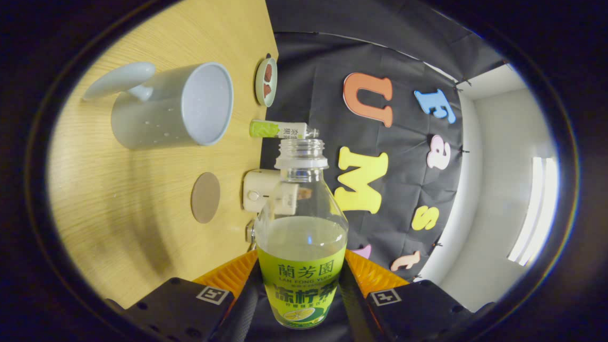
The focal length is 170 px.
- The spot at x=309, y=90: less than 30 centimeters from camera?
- no
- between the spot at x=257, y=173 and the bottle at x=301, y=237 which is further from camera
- the spot at x=257, y=173
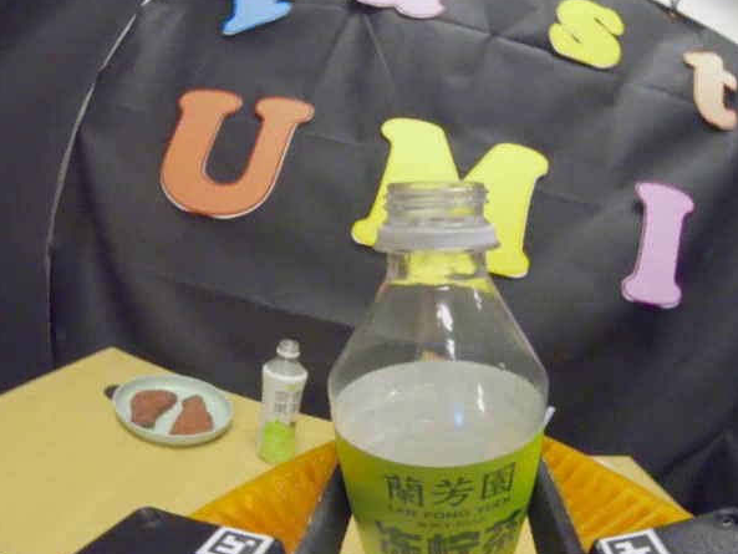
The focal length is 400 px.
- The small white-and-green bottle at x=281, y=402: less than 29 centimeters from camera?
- no
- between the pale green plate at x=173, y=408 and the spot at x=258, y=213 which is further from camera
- the spot at x=258, y=213
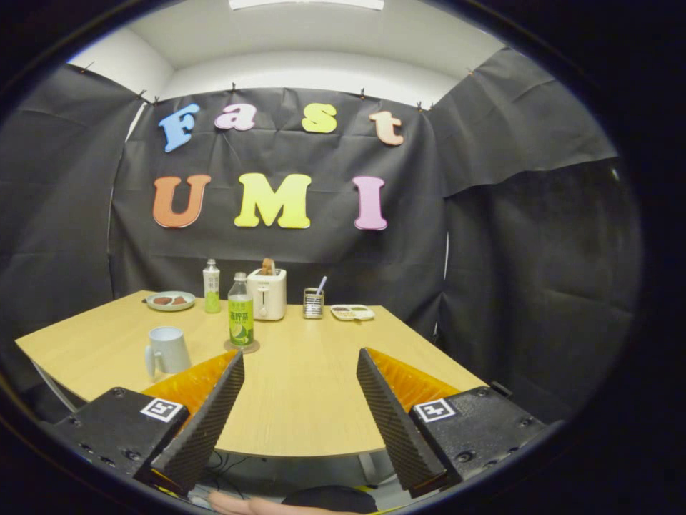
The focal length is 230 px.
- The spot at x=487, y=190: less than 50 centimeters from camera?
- no
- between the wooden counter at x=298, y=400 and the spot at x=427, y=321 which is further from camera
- the spot at x=427, y=321
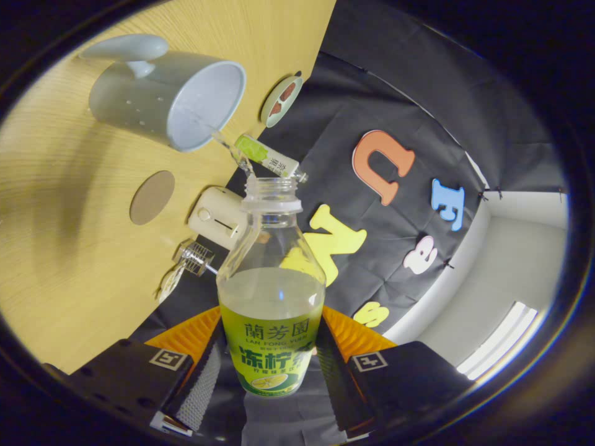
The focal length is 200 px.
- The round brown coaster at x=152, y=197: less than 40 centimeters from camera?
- yes
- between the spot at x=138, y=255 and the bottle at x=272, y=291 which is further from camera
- the spot at x=138, y=255
